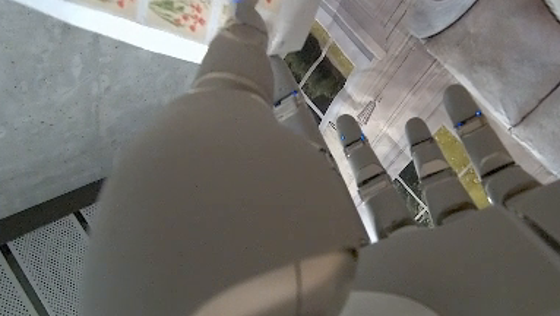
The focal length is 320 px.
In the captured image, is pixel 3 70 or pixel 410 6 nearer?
pixel 410 6

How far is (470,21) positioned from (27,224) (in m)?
1.38

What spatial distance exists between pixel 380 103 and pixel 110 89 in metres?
0.85

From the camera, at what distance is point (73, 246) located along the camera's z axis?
1.24 m

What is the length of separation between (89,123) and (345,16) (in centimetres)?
88.9

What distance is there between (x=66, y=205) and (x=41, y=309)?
0.32 meters

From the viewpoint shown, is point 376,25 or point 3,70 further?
point 3,70

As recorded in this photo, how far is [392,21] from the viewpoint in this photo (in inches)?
20.52

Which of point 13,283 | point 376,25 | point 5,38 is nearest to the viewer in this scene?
point 376,25

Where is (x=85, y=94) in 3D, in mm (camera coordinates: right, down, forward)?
(-525, -166, 1037)

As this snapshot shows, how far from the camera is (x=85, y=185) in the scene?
135.9cm

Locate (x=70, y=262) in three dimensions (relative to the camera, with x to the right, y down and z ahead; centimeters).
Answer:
(-64.5, 30.5, 121.0)

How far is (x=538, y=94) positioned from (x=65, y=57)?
102.8 cm

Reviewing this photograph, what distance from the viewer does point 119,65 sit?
1.03 m

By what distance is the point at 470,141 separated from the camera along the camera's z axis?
0.13 metres

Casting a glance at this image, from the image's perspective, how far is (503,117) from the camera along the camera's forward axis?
430 mm

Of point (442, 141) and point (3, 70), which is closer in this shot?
point (442, 141)

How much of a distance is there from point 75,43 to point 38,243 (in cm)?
64.6

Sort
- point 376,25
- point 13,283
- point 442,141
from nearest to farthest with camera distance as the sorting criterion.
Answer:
point 442,141 < point 376,25 < point 13,283

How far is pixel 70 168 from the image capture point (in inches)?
49.01

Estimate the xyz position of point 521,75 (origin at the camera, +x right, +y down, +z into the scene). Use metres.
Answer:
(0.340, -0.108, 0.400)

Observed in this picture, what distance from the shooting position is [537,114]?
39.8 cm

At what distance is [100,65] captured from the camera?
0.99m
